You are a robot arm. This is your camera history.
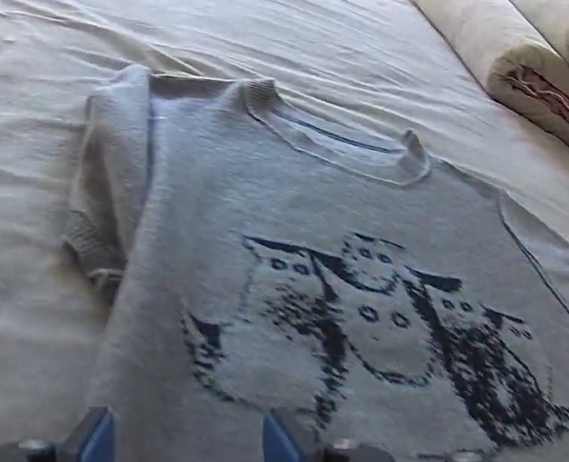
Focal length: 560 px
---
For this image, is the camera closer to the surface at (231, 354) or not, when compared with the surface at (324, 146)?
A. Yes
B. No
A
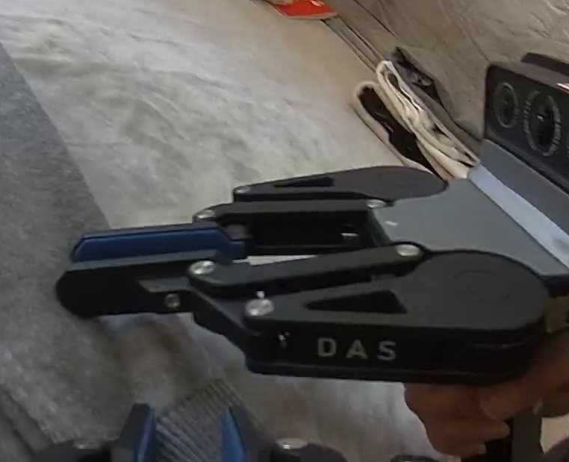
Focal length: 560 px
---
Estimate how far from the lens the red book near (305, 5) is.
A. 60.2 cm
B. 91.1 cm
B
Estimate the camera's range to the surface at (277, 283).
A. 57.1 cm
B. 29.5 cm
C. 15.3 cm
C
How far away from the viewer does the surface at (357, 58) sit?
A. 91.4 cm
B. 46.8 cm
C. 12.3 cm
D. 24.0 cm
A
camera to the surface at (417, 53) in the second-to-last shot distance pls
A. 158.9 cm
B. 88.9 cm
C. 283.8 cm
B
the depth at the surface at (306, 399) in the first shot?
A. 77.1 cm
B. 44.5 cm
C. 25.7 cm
C
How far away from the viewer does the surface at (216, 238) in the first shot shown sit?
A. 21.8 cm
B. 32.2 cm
B
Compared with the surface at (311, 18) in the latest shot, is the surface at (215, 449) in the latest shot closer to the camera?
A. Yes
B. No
A
